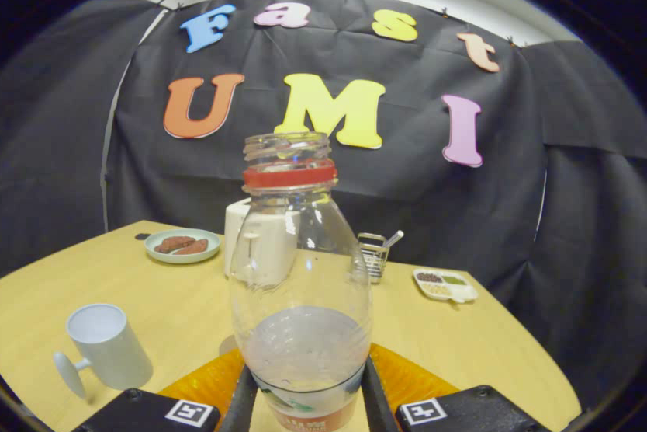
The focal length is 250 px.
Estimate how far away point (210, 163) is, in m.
0.798
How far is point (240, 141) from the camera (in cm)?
77.1
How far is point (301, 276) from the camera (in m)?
0.088
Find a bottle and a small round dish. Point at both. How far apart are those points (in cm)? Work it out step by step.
Bottle: pixel (301, 288), depth ~ 8.8 cm
Small round dish: pixel (180, 259), depth ~ 52.7 cm
Gap across the image ~ 28.6 cm
Depth gap = 52.7 - 8.8 = 43.9 cm
Straight-line distance = sqrt(gap across the image**2 + depth gap**2) = sqrt(28.6**2 + 43.9**2) = 52.4 cm
